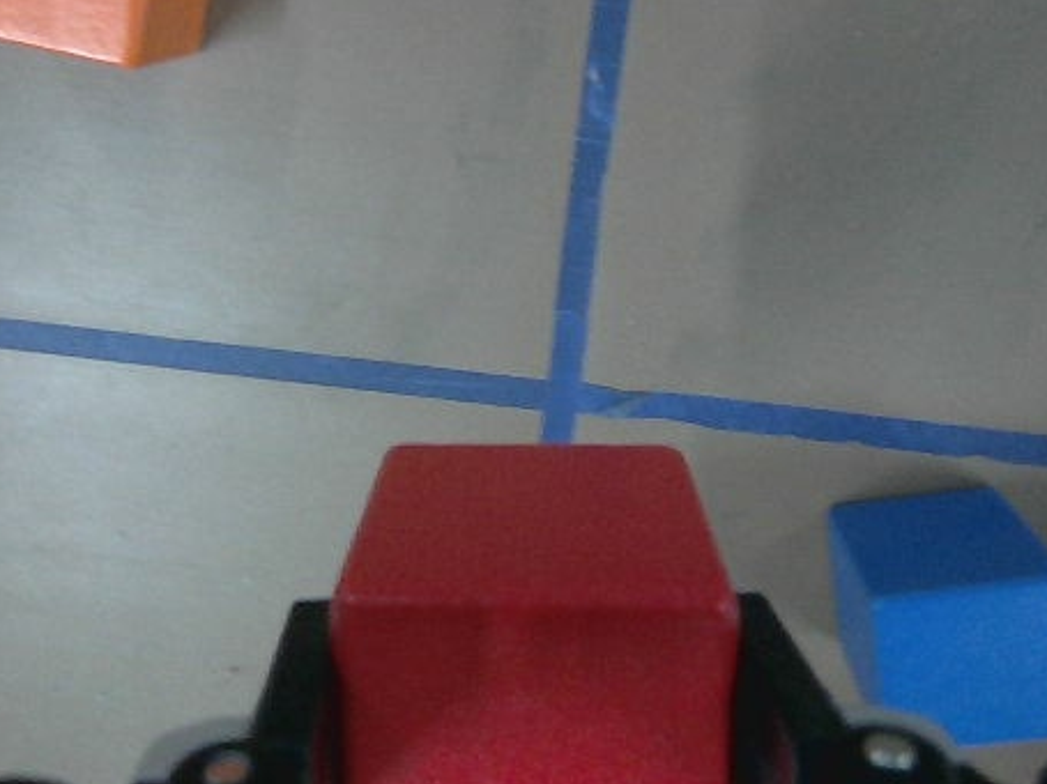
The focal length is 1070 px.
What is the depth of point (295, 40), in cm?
29.8
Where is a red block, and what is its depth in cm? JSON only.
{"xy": [537, 615], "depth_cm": 13.2}
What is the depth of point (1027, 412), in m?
0.31
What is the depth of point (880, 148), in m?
0.29
